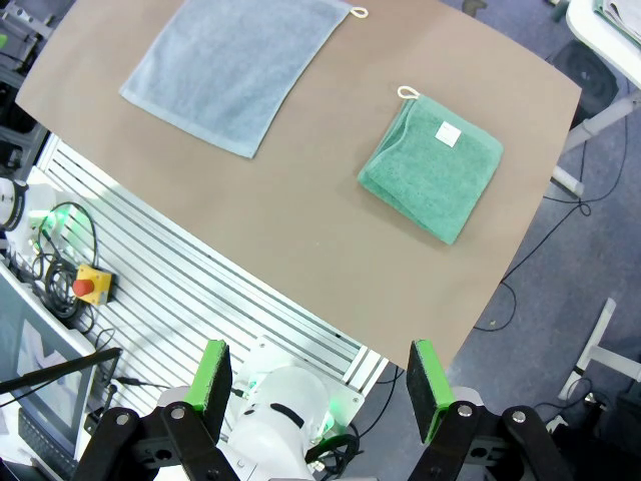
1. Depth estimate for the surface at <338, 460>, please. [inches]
Depth: 26.0 in.
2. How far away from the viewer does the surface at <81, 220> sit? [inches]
Depth: 30.1 in.
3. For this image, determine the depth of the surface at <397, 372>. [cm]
It's 142.1 cm away.
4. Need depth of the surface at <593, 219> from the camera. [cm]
I'd say 129.9 cm.
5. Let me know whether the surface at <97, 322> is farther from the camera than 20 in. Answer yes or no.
yes
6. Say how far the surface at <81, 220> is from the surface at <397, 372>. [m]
Somewhere around 1.262 m.
